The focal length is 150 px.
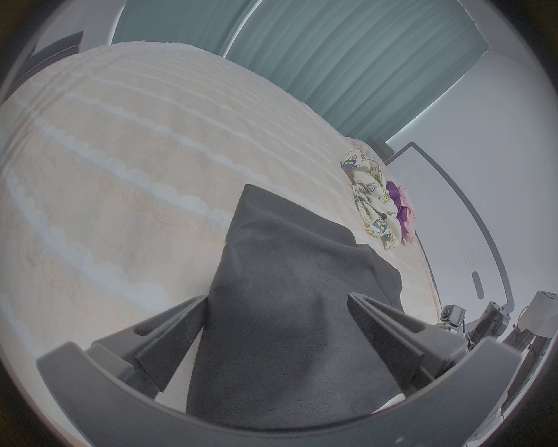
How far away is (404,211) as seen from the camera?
1.272 feet

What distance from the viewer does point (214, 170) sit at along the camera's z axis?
14.7 centimetres

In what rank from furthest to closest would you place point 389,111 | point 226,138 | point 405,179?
point 389,111, point 405,179, point 226,138

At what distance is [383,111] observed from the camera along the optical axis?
109.7 centimetres

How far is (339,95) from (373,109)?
39.4 centimetres

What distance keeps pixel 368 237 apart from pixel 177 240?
1.068ft

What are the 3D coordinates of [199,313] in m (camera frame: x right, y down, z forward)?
(-0.046, 0.052, 0.074)

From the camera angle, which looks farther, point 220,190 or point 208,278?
point 220,190

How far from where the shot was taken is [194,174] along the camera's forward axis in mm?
131

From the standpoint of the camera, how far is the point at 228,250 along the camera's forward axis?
10.9cm

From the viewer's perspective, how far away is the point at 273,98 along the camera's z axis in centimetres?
48.4

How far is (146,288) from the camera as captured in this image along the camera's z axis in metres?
0.069

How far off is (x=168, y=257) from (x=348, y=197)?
1.139 ft

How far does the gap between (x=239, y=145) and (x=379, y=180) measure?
39.8cm

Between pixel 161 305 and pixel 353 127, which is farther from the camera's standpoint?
pixel 353 127

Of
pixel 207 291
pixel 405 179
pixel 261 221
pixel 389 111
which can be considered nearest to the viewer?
pixel 207 291

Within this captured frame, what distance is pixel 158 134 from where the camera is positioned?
0.412ft

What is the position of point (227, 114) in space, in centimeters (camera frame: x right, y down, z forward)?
(-9.0, -19.5, 22.5)

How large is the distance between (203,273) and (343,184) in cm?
36.3

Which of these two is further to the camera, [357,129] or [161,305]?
[357,129]

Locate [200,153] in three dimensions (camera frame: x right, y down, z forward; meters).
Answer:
(-0.087, -0.079, 0.148)

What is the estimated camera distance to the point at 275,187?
190 mm
